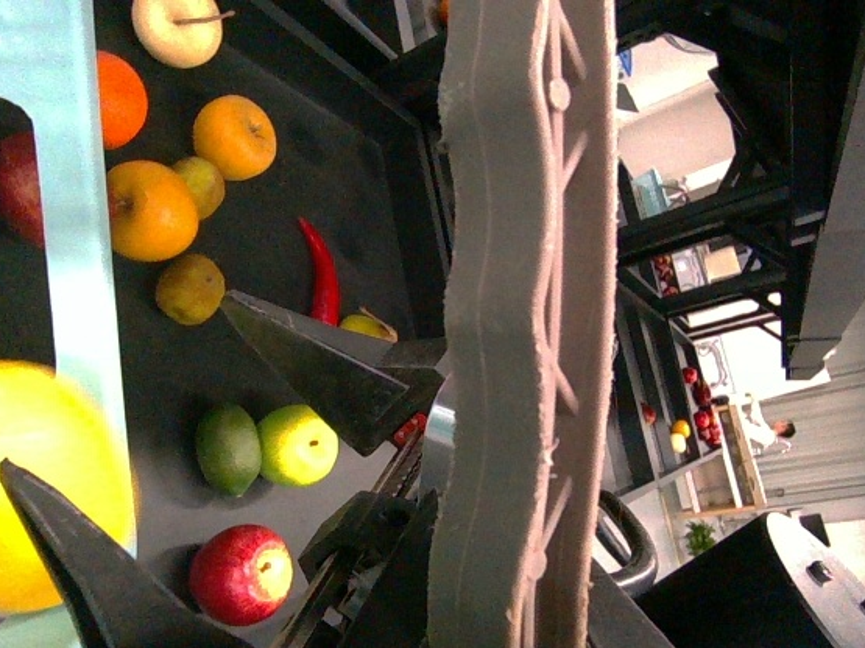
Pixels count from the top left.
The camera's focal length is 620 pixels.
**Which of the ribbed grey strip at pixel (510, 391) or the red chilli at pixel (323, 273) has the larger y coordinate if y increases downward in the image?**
The ribbed grey strip

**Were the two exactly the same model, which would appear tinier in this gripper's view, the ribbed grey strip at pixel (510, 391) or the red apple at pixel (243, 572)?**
The red apple

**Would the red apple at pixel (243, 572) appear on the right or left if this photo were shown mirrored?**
Right

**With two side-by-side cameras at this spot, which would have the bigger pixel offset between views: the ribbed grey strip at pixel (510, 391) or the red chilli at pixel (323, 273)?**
The ribbed grey strip

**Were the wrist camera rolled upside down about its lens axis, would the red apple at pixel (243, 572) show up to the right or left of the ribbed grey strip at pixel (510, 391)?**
Right

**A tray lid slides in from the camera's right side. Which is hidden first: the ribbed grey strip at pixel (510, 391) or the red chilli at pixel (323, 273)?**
The ribbed grey strip

